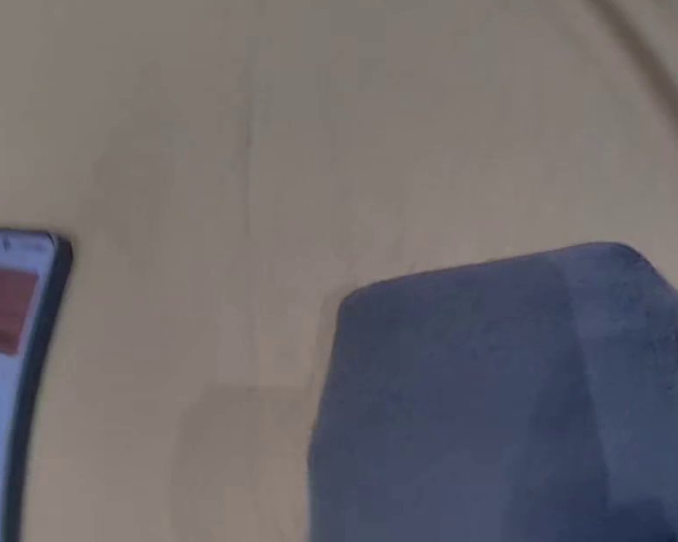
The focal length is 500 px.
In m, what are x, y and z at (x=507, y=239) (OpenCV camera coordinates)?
(0.060, -0.012, 0.172)

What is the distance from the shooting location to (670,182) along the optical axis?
0.165 metres

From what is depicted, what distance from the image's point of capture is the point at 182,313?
0.188m

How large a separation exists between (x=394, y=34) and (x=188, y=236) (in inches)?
5.04

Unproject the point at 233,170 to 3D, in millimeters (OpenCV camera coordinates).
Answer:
(-45, -41, 207)

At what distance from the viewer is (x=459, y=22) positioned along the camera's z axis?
219mm

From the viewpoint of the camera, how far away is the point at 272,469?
0.526ft

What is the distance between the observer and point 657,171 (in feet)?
0.553

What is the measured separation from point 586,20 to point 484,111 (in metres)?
0.082

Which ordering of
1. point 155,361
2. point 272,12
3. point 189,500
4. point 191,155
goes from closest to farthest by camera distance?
1. point 189,500
2. point 155,361
3. point 191,155
4. point 272,12

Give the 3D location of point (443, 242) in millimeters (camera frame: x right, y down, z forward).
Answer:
(37, -11, 176)

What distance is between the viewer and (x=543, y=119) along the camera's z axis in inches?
7.42

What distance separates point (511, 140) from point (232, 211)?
0.371ft

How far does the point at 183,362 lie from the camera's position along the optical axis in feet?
0.592

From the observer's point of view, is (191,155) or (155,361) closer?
(155,361)

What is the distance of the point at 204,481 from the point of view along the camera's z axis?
0.164m

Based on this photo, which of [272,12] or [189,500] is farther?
[272,12]

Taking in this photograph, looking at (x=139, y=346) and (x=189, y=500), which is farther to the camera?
(x=139, y=346)

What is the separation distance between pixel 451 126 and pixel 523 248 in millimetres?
61

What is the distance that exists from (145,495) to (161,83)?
0.605 ft

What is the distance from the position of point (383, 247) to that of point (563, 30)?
5.50 inches

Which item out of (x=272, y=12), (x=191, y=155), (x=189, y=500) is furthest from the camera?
(x=272, y=12)

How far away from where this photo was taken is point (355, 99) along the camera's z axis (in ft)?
0.686
